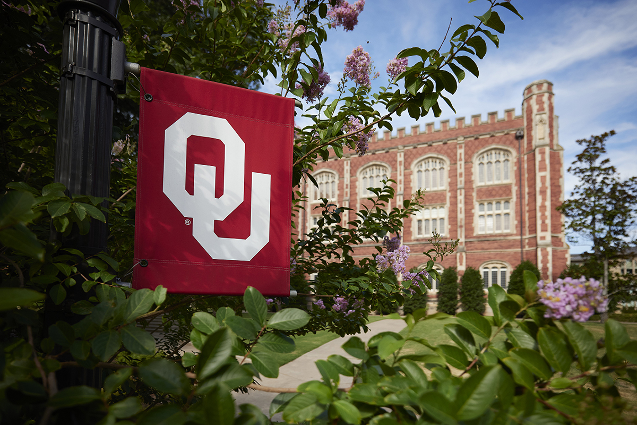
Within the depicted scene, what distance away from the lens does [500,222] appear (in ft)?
64.9

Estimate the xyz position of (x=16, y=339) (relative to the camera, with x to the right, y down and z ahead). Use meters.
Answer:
(-0.62, 0.26, 0.73)

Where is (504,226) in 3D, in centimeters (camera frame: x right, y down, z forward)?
(1028, 75, 1969)

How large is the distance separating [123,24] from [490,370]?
2419 millimetres

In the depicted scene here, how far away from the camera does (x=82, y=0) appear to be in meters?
1.14

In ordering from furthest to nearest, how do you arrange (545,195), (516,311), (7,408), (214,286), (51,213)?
1. (545,195)
2. (214,286)
3. (51,213)
4. (516,311)
5. (7,408)

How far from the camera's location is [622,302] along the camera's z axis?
1547 cm

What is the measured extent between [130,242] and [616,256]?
1740cm

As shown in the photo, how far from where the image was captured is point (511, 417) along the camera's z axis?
1.60 ft

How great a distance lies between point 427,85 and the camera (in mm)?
1599

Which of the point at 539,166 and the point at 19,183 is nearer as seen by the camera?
the point at 19,183

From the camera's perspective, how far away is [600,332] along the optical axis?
9.95 metres

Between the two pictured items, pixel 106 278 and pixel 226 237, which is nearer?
pixel 106 278

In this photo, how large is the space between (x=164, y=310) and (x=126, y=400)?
775 millimetres

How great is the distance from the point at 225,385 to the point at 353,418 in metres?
0.21

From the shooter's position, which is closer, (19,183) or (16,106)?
(19,183)

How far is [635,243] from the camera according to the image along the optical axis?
13938 millimetres

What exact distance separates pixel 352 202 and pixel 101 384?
2340 centimetres

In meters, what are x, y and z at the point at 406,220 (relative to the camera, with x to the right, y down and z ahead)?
(5.57, 0.49, 22.52)

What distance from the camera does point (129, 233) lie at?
84.1 inches

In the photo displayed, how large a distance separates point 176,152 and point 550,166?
69.9 feet

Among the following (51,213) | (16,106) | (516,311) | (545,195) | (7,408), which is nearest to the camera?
(7,408)

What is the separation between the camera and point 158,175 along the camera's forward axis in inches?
55.0
